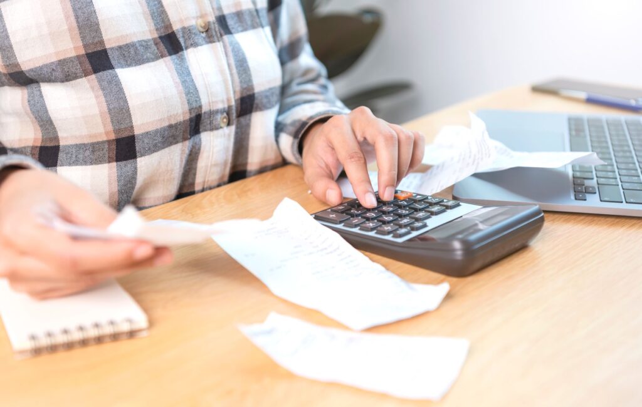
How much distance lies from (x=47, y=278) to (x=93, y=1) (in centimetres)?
36

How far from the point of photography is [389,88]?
217 centimetres

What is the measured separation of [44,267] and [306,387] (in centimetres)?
18

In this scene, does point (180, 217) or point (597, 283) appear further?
point (180, 217)

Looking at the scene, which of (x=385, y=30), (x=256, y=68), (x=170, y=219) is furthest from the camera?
(x=385, y=30)

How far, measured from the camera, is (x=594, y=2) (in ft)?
5.61

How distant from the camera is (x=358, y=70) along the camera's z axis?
2.49 meters

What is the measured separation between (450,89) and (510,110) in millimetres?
1237

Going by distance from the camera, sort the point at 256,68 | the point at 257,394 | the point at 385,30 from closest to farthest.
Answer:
the point at 257,394 → the point at 256,68 → the point at 385,30

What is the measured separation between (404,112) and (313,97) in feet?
5.12

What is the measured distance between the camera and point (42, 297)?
43cm

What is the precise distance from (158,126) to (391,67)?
5.82 ft

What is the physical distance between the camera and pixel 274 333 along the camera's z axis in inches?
16.2

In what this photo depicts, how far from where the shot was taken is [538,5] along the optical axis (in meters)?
1.84

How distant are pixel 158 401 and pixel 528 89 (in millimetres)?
995

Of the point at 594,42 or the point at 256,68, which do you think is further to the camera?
the point at 594,42

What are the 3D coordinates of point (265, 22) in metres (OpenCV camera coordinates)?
(-0.07, -0.24, 0.84)

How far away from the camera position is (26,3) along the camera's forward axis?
63 cm

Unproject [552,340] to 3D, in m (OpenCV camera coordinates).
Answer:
(0.15, 0.09, 0.40)

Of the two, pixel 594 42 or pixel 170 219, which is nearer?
pixel 170 219

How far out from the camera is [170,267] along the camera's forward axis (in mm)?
514

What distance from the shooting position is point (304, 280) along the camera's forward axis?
1.56 feet

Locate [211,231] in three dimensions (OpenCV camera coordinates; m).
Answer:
(-0.07, 0.02, 0.40)
